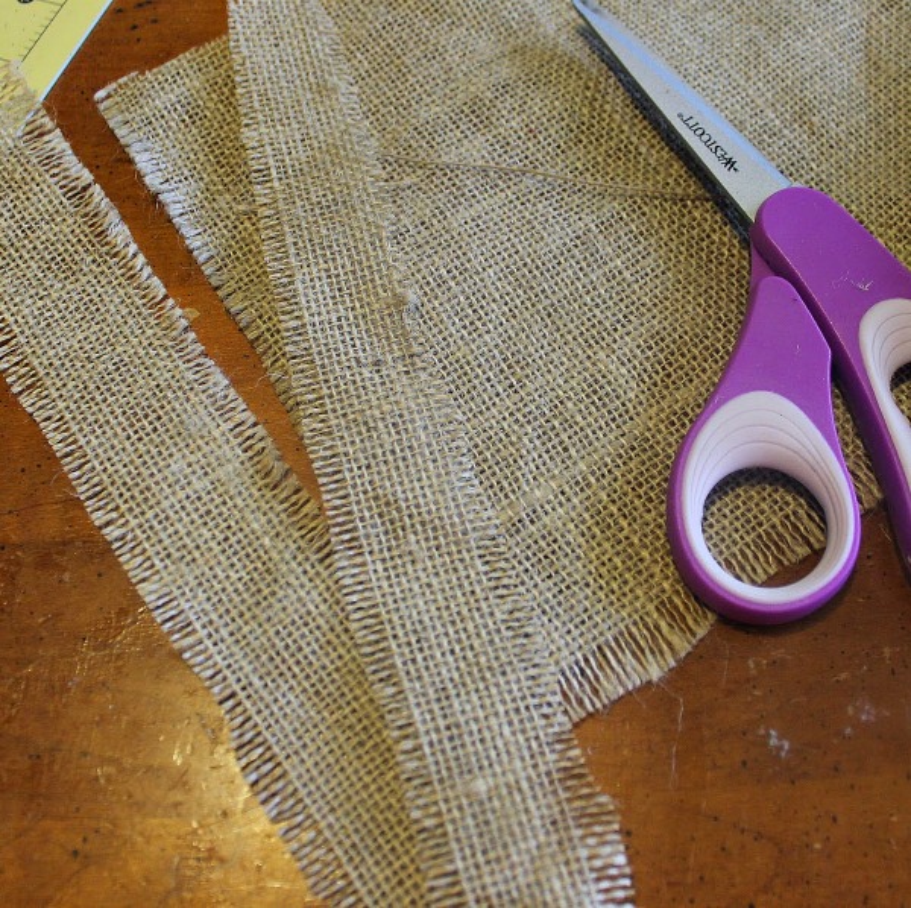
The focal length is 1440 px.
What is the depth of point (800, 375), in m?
0.32
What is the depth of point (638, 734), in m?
0.31
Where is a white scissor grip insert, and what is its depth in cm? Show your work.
Pixel: (772, 450)
Edge pixels: (734, 398), (813, 592)
Size in the image = √((813 − 734)² + (592 − 398)²) = 209 px
Actual size ≈ 4.6 cm
Distance from the camera = focal length × actual size ÷ size in the image = 1440 × 4.6 ÷ 209 = 31.7 cm
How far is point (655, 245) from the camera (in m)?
0.36
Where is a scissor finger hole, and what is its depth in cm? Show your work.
Pixel: (764, 526)
Edge pixels: (708, 497), (819, 556)
Size in the image = √((819 − 708)² + (556 − 497)²) = 126 px
Actual size ≈ 2.8 cm
Distance from the camera = focal length × actual size ÷ size in the image = 1440 × 2.8 ÷ 126 = 32.0 cm
